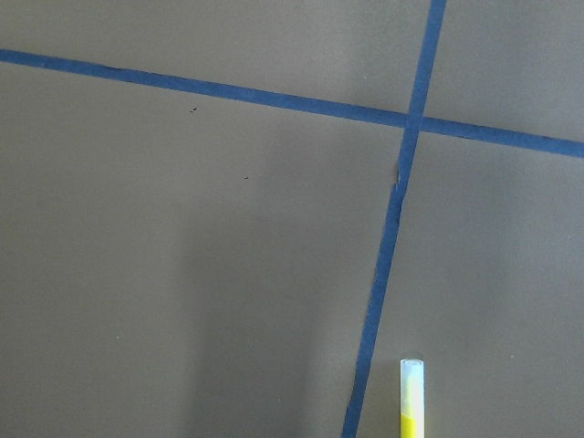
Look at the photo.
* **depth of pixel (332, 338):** 31 cm
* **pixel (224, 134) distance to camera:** 32 cm
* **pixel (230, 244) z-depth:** 31 cm
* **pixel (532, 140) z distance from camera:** 29 cm
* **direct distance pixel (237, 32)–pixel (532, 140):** 22 cm
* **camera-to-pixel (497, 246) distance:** 29 cm
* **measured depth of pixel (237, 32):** 31 cm
